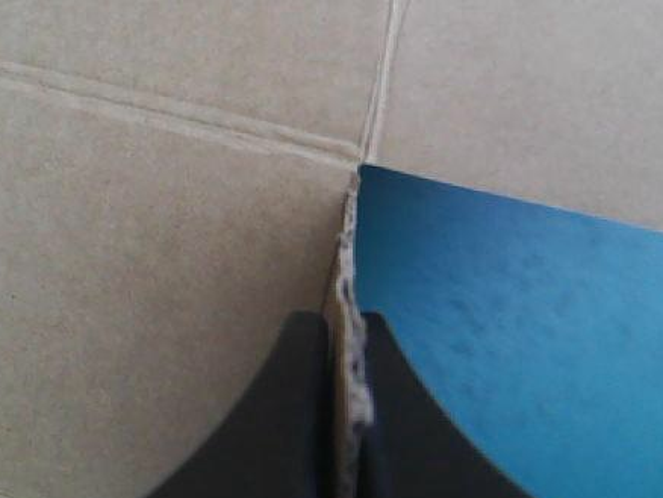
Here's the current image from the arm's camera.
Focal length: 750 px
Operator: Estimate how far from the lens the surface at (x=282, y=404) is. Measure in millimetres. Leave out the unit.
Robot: 92
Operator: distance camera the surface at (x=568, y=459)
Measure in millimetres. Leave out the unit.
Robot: 229
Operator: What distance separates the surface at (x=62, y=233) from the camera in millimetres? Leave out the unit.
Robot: 217
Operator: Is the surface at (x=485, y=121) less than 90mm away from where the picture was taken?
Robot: No
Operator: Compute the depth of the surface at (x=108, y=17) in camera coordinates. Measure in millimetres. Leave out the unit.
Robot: 204
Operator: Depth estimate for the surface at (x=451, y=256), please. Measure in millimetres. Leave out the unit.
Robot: 217
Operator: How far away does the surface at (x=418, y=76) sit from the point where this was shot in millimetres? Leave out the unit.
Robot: 206
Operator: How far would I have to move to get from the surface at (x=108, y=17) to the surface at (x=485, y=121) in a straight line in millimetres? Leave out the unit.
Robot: 110
